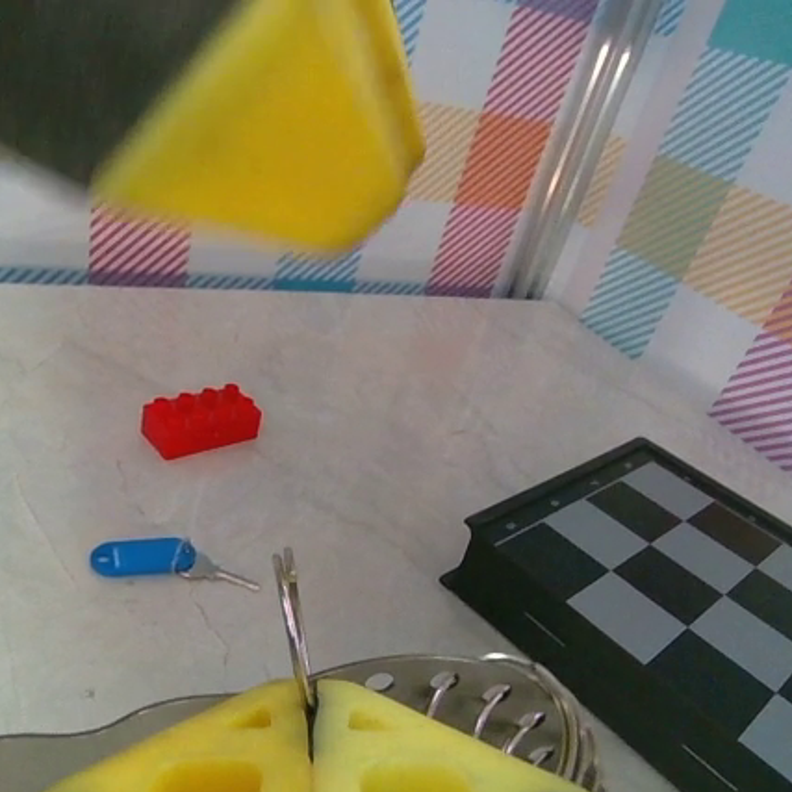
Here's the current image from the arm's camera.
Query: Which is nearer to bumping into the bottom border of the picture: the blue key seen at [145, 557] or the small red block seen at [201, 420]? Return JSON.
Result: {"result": "the blue key"}
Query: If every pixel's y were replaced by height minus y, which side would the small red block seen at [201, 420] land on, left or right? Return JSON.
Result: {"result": "left"}
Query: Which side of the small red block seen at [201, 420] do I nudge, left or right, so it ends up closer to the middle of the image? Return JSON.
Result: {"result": "left"}
